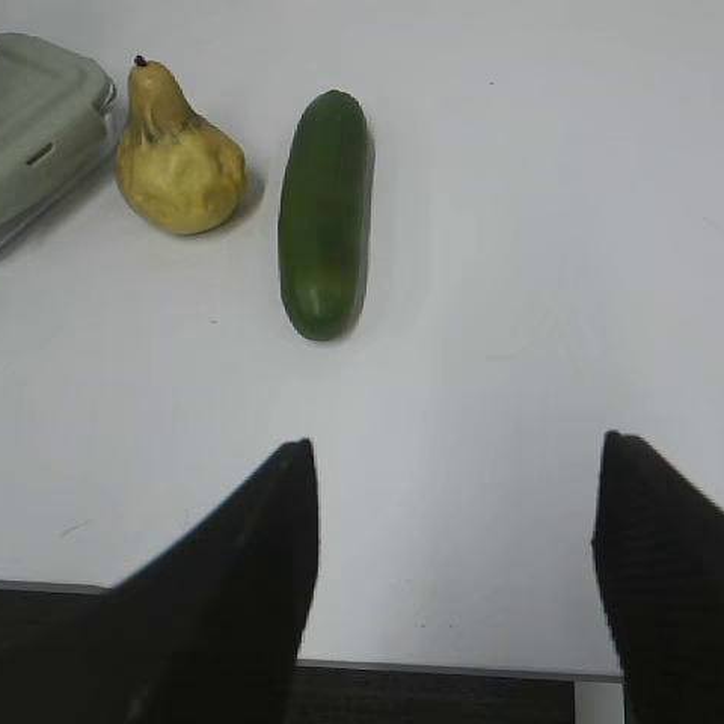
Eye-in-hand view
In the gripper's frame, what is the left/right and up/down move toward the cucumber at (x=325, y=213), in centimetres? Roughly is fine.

left by 6 cm; down by 3 cm

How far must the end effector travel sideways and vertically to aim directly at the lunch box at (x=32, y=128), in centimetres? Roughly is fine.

left by 22 cm; up by 1 cm

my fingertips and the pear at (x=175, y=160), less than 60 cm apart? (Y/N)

Y

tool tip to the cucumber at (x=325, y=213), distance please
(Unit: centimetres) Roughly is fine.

around 29 cm

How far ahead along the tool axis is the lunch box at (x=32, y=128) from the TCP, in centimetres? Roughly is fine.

around 31 cm

